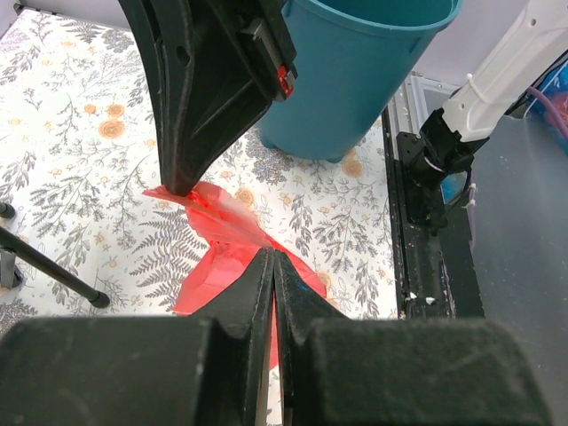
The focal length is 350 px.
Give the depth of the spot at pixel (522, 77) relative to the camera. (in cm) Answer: 40.3 cm.
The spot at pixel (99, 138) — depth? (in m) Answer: 0.541 m.
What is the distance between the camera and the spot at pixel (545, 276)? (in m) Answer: 0.582 m.
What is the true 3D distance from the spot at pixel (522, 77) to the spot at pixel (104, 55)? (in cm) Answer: 65.5 cm.
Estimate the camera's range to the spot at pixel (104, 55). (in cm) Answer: 62.7 cm.
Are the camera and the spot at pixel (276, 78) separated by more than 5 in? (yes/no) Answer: Yes.
